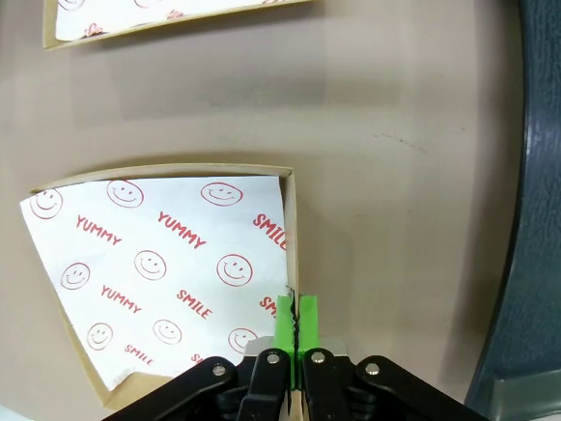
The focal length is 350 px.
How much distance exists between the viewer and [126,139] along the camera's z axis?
16.1 centimetres

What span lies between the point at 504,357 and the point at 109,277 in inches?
8.83

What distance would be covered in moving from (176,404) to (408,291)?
0.126m

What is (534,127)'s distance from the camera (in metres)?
0.128

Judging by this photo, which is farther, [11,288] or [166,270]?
[11,288]

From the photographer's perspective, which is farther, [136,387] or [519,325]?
[136,387]

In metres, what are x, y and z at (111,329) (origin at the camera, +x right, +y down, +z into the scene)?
(-0.096, 0.066, 0.174)

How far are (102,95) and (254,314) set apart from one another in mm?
135

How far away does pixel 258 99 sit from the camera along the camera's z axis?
0.149m

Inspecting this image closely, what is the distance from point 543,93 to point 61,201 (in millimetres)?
231

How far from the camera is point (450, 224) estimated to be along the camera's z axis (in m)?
0.154

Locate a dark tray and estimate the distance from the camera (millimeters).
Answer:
(559, 176), 131 millimeters

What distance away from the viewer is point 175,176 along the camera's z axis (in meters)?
0.152

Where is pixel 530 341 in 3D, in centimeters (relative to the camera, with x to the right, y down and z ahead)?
(14.6, 7.5, 15.7)

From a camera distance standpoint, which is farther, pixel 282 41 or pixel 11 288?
pixel 11 288

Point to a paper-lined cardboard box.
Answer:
(163, 262)

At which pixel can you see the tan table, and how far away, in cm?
(406, 126), 14.4 cm

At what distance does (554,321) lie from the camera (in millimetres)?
152

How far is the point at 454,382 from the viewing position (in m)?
0.179

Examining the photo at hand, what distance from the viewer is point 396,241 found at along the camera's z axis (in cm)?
15.9
